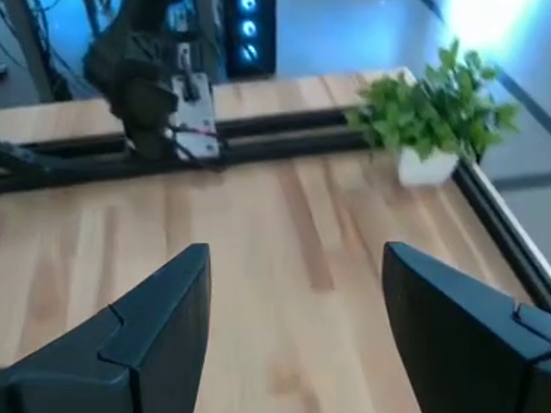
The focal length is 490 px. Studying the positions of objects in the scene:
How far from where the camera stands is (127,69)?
499mm

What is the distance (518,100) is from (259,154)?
1980mm

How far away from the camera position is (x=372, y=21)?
272.9cm

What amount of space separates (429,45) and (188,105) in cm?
221.6

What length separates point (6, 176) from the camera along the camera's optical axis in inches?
22.98

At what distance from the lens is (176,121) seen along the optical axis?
63.6 centimetres

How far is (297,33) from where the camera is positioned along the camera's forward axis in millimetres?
2633

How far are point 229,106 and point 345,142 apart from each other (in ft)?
0.610

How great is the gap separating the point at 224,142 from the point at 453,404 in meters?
0.560

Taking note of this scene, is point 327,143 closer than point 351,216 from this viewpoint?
No

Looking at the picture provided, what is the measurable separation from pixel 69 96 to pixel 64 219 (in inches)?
52.52

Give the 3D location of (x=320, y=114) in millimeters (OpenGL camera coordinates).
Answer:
(61, 127, -665)

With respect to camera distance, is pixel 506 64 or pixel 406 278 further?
pixel 506 64

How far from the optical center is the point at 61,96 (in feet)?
5.472

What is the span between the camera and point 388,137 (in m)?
0.513

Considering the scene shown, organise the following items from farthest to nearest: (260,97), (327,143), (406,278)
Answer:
(260,97), (327,143), (406,278)

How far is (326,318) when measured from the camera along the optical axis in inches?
18.51

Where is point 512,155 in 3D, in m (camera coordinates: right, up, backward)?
(0.938, 0.202, -1.934)

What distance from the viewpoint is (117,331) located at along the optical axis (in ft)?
0.218

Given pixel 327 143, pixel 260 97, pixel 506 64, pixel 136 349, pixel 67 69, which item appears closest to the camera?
pixel 136 349

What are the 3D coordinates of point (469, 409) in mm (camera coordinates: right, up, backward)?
(29, -30, -75)

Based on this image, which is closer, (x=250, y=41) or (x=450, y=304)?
(x=450, y=304)

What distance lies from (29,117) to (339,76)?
472 millimetres
